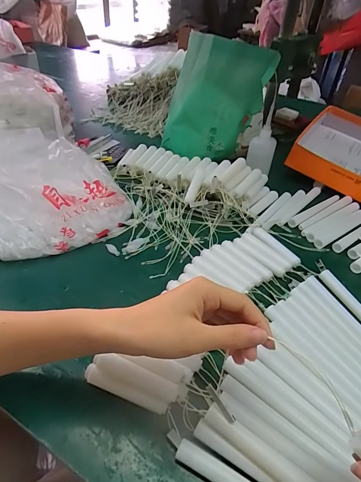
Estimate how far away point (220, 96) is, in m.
0.611
